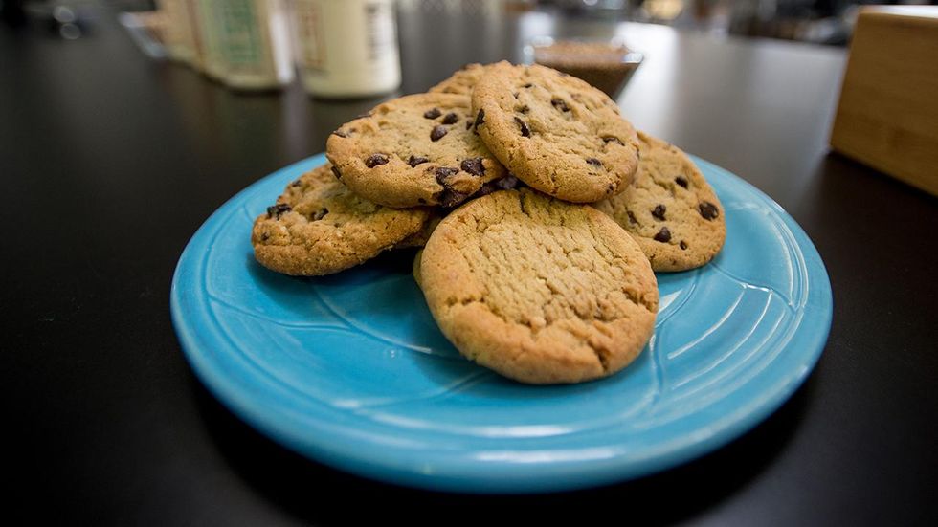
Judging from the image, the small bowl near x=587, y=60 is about 7.4 centimetres long.
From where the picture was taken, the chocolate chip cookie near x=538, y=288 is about 25.8 centimetres away.
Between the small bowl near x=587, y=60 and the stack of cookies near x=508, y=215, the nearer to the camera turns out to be the stack of cookies.
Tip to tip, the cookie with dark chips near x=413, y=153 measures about 7.1 centimetres.
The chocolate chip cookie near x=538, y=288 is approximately 8.4 centimetres in width.
